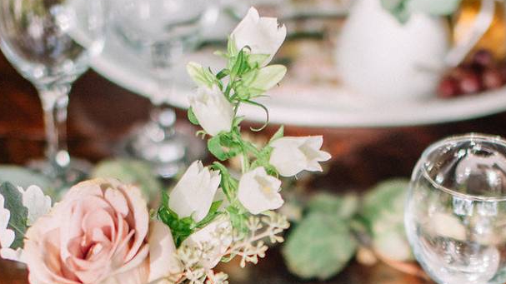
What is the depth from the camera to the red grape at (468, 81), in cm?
122.1
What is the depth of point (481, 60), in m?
1.243
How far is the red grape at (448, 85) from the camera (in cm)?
122.2
